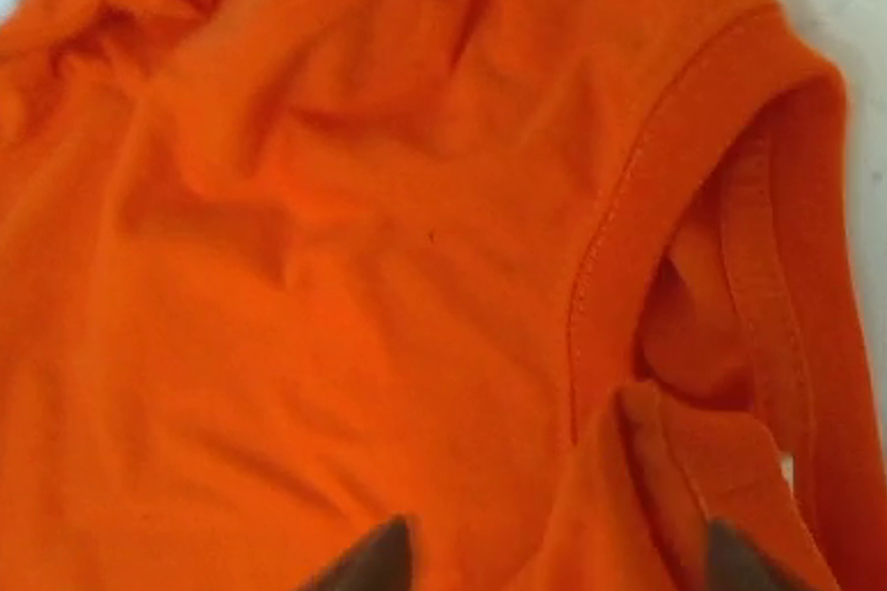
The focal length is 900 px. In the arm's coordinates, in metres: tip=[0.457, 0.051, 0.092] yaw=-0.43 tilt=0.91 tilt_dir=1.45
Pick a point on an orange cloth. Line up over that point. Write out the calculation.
Orange cloth: pixel (349, 200)
Going straight down, the gripper lands at: (656, 507)
Offset right in the picture ≈ -0.082 m
Offset up in the picture ≈ 0.078 m
Picture right, in the arm's axes = (cos(yaw), sin(yaw)) = (cos(-0.43), sin(-0.43)) = (0.909, -0.417)
Picture up, in the arm's axes = (-sin(yaw), cos(yaw)) = (0.417, 0.909)
Move = offset right × picture right + offset up × picture up = -0.082 × (0.909, -0.417) + 0.078 × (0.417, 0.909) = (-0.042, 0.105) m
Target = tip + move = (0.457, 0.051) + (-0.042, 0.105) = (0.415, 0.156) m
Distance to move = √((-0.042)² + 0.105²) = 0.113 m
Lined up to begin with (within 0.02 m)? 0.113 ≥ 0.02, so no
